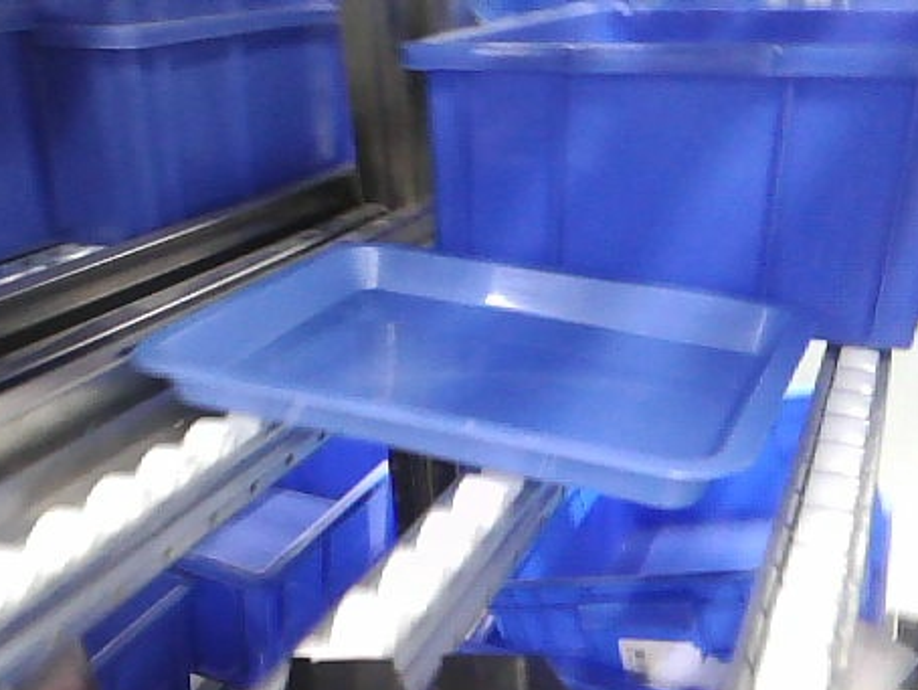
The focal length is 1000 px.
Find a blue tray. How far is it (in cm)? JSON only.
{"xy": [462, 363], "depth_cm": 57.1}
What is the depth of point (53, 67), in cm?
74.1
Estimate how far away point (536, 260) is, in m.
0.684
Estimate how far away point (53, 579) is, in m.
0.421
